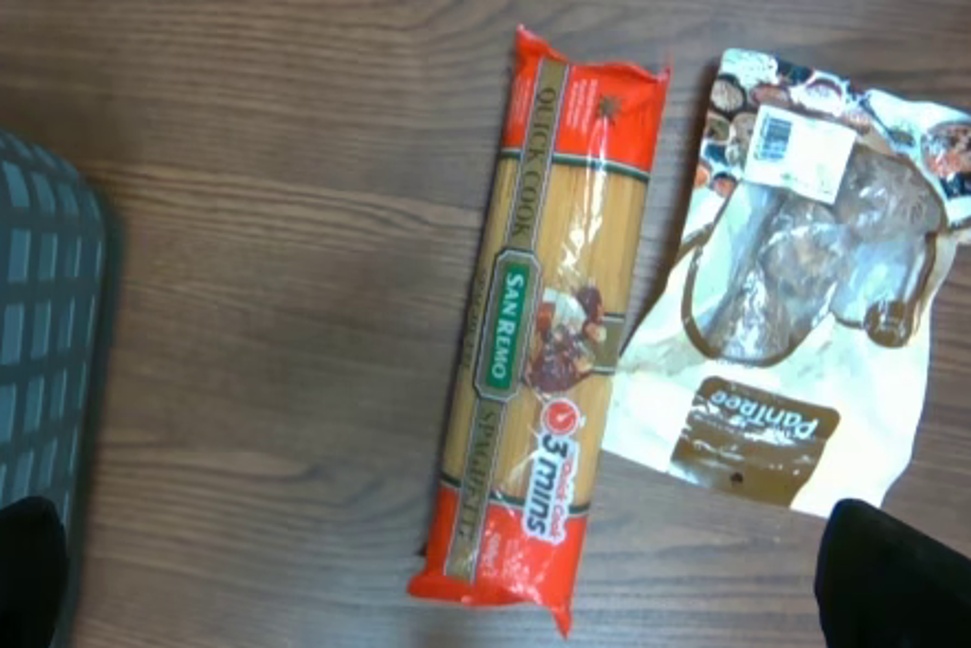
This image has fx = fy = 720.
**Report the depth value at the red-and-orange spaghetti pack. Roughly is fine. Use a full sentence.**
The distance between the lens and the red-and-orange spaghetti pack is 37 cm.

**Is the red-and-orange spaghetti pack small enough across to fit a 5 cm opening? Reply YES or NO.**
NO

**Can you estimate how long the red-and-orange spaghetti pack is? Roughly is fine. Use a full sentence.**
The estimated length of the red-and-orange spaghetti pack is 29 cm.

